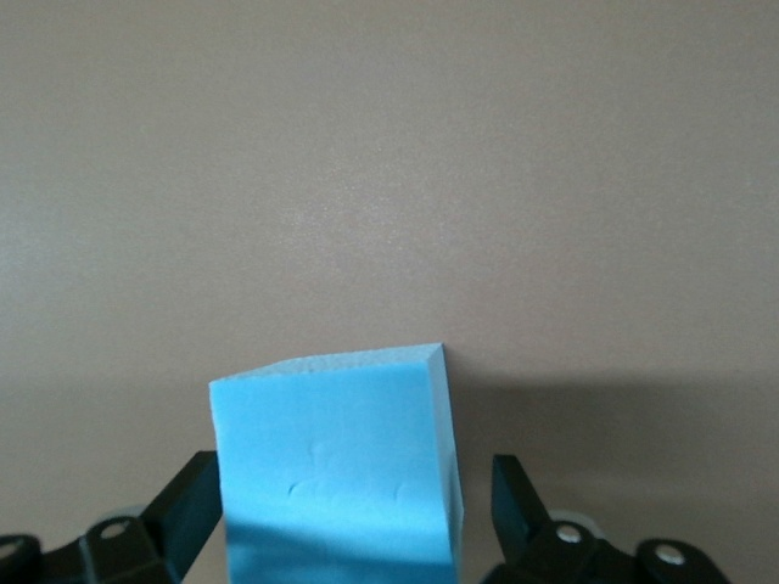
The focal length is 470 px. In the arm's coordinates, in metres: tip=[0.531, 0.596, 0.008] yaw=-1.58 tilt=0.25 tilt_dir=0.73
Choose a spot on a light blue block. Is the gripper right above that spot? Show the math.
Light blue block: at (336, 443)
Going straight down, the gripper lands at: (361, 465)
Gap right in the picture ≈ 0.007 m, after correcting for the viewing angle (in raw pixels, the point is left of the landing spot)
Gap up in the picture ≈ 0.021 m
Picture right, in the arm's axes = (cos(yaw), sin(yaw)) = (cos(-1.58), sin(-1.58)) = (-0.009, -1.000)
Picture up, in the arm's axes = (-sin(yaw), cos(yaw)) = (1.000, -0.009)
Move = gap right × picture right + gap up × picture up = 0.007 × (-0.009, -1.000) + 0.021 × (1.000, -0.009) = (0.021, -0.007) m
Target = tip + move = (0.531, 0.596) + (0.021, -0.007) = (0.552, 0.589) m
Length of the move = √(0.021² + (-0.007)²) = 0.022 m
Lined up (within 0.02 m)? 0.022 ≥ 0.02, so no
